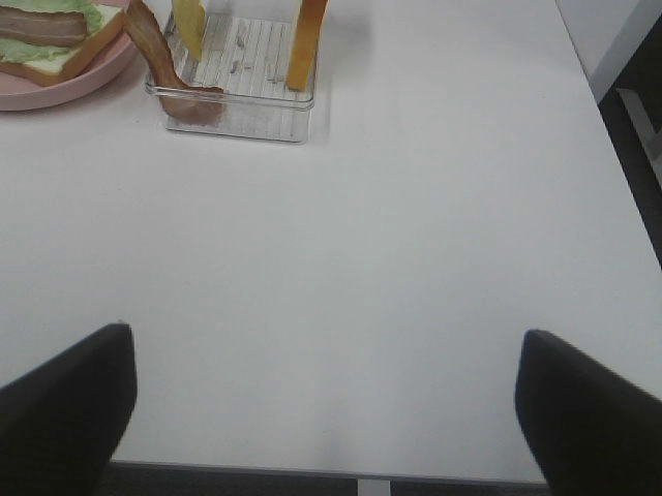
- If we only count the gripper's forward direction, how far is the plate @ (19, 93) from the fingertips, in meters? Leave out the unit.
= 0.324
- Horizontal and vertical move so the jaws point at the plate, in meters?
= left 0.238 and up 0.026
